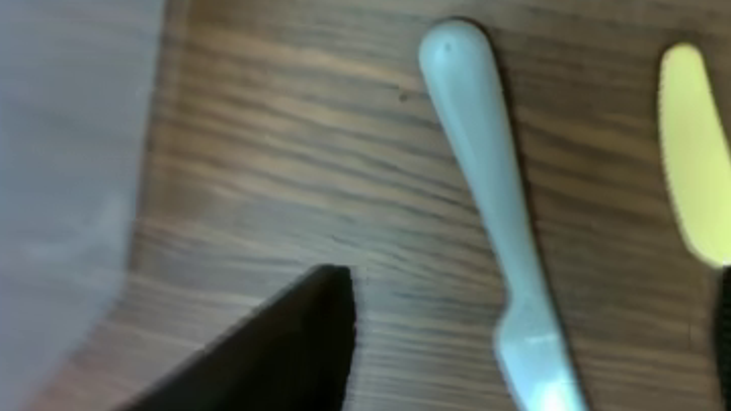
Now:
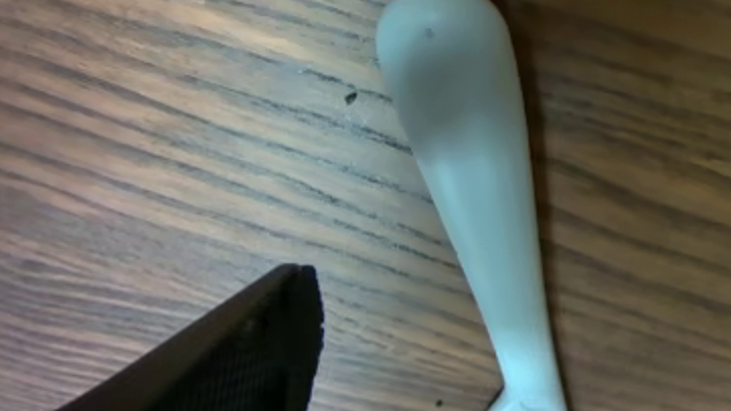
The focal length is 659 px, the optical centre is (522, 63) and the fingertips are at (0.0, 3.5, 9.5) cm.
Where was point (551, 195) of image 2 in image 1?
[525, 148]
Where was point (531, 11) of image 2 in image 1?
[501, 33]
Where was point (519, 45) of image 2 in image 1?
[497, 55]
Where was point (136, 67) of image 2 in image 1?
[278, 94]
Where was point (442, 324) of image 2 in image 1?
[465, 254]
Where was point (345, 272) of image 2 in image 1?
[401, 221]
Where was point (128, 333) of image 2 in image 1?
[252, 291]
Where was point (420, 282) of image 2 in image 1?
[450, 223]
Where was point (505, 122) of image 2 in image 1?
[494, 107]
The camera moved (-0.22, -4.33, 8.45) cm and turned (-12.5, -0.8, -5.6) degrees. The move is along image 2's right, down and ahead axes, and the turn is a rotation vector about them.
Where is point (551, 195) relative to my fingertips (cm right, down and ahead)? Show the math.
Same point in image 1: (525, 148)
Lens distortion: small
Corrected for the turn = (525, 148) rotated by (12.5, 0.8, 5.6) degrees = (533, 4)
Shift in y = 4 - 195 = -191 px
Pixels from centre = 4 - 63 = -59 px
Depth = (focal length × move down - pixels from centre × move ahead) / shift = (659 × (-4.33) - (-59) × 8.45) / (-191) = (-2853.47 - (-498.55)) / (-191) = -2354.92 / (-191) = 12.3 cm
Right of the camera = (x - centre x) × depth / focal length = (551 - 522) × 12.3 / 659 = 0.5 cm
Down from the camera = (y - centre y) × depth / focal length = (195 - 63) × 12.3 / 659 = 2.5 cm
Offset = (right, down, depth) - fingertips = (0.5, 2.5, 12.3) - (0.0, 3.5, 9.5) = (0.5, -1.0, 2.8) cm
Would the fingertips close on that exact spot? no
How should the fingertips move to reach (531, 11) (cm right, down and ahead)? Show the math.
Same point in image 1: (501, 33)
Lens distortion: small
Corrected for the turn = (501, 33) rotated by (12.5, 0.8, 5.6) degrees = (520, -116)
Shift in y = -116 - 11 = -127 px
Pixels from centre = -116 - 63 = -179 px
Depth = (focal length × move down - pixels from centre × move ahead) / shift = (659 × (-4.33) - (-179) × 8.45) / (-127) = (-2853.47 - (-1512.55)) / (-127) = -1340.92 / (-127) = 10.6 cm
Right of the camera = (x - centre x) × depth / focal length = (531 - 522) × 10.6 / 659 = 0.1 cm
Down from the camera = (y - centre y) × depth / focal length = (11 - 63) × 10.6 / 659 = -0.8 cm
Offset = (right, down, depth) - fingertips = (0.1, -0.8, 10.6) - (0.0, 3.5, 9.5) = (0.1, -4.3, 1.1) cm
Would the fingertips close on that exact spot? no
